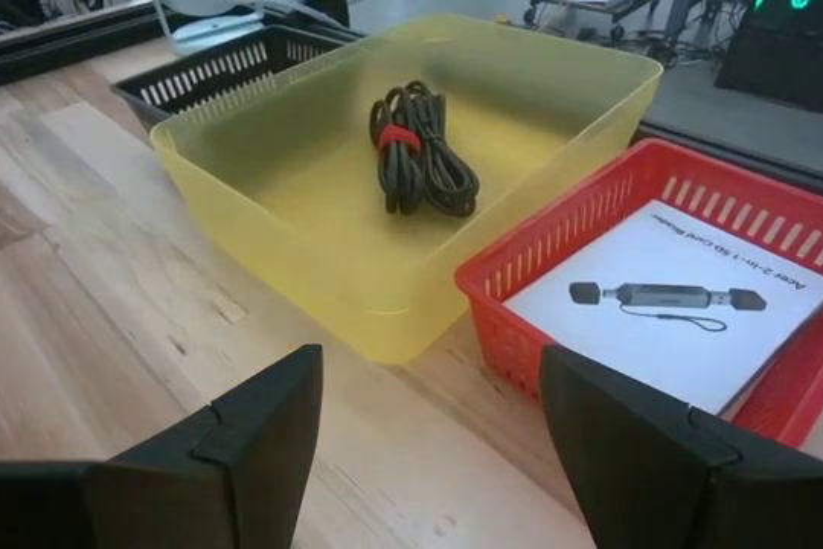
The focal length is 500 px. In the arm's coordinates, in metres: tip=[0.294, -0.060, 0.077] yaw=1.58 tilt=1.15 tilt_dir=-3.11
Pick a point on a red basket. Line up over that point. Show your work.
Red basket: pixel (816, 231)
Spot straight below the gripper: (425, 527)
Gap right in the picture ≈ 0.177 m
Gap up in the picture ≈ 0.104 m
Picture right, in the arm's axes = (cos(yaw), sin(yaw)) = (cos(1.58), sin(1.58)) = (-0.009, 1.000)
Picture up, in the arm's axes = (-sin(yaw), cos(yaw)) = (-1.000, -0.009)
Move = gap right × picture right + gap up × picture up = 0.177 × (-0.009, 1.000) + 0.104 × (-1.000, -0.009) = (-0.106, 0.176) m
New position = tip + move = (0.294, -0.060) + (-0.106, 0.176) = (0.188, 0.116) m
Length of the move = √((-0.106)² + 0.176²) = 0.205 m
Lined up before the move (within 0.02 m)? 0.205 ≥ 0.02, so no
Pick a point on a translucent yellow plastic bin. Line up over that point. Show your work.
Translucent yellow plastic bin: pixel (267, 153)
Spot straight below the gripper: (425, 527)
Gap right in the picture ≈ -0.094 m
Gap up in the picture ≈ 0.228 m
Picture right, in the arm's axes = (cos(yaw), sin(yaw)) = (cos(1.58), sin(1.58)) = (-0.009, 1.000)
Picture up, in the arm's axes = (-sin(yaw), cos(yaw)) = (-1.000, -0.009)
Move = gap right × picture right + gap up × picture up = -0.094 × (-0.009, 1.000) + 0.228 × (-1.000, -0.009) = (-0.227, -0.096) m
New position = tip + move = (0.294, -0.060) + (-0.227, -0.096) = (0.067, -0.156) m
Length of the move = √((-0.227)² + (-0.096)²) = 0.246 m
Lined up before the move (within 0.02 m)? 0.246 ≥ 0.02, so no
